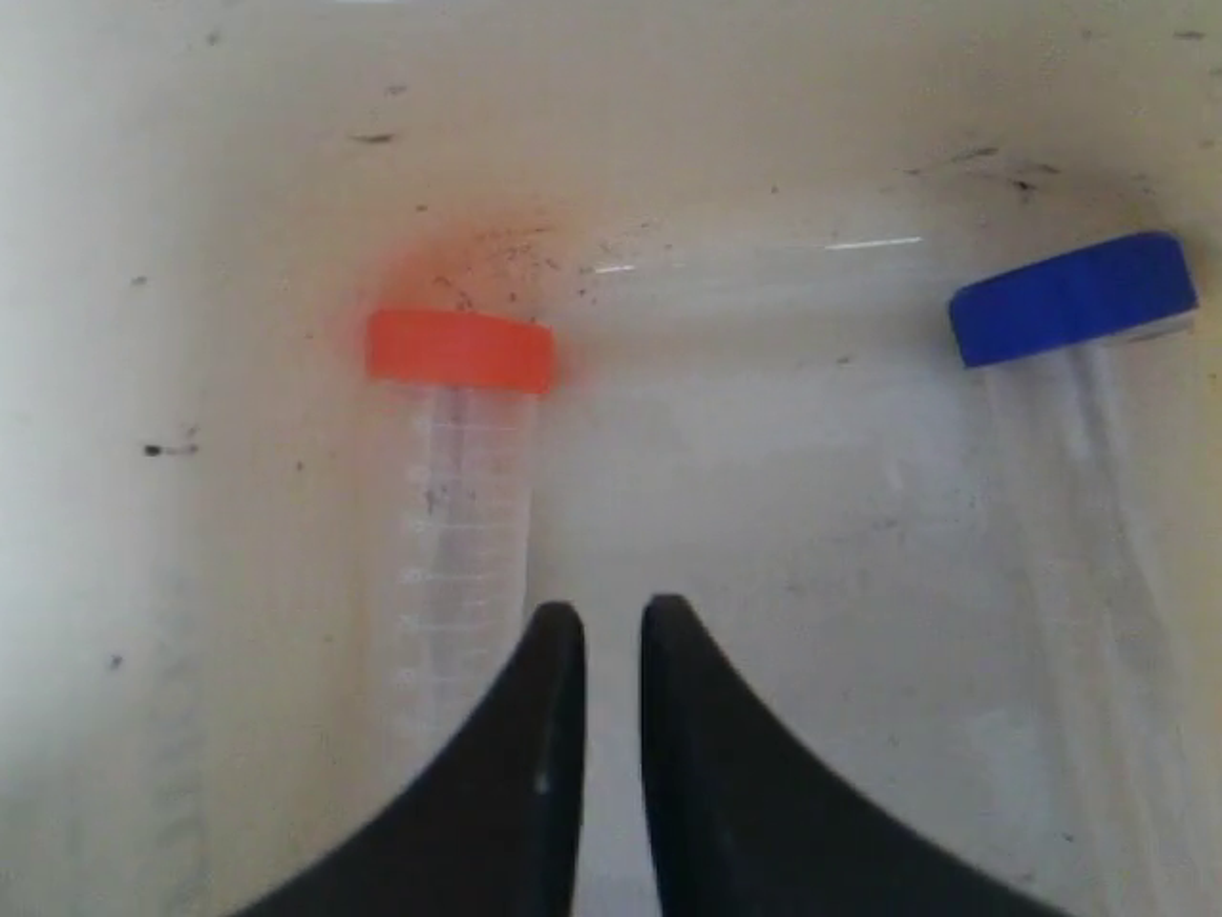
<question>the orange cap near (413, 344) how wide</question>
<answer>Approximately 0.5 in</answer>
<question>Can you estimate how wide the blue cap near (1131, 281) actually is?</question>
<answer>Approximately 0.5 in</answer>
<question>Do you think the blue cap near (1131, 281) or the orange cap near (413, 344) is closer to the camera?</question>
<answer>The blue cap</answer>
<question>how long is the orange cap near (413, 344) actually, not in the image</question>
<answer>Approximately 1.3 in</answer>
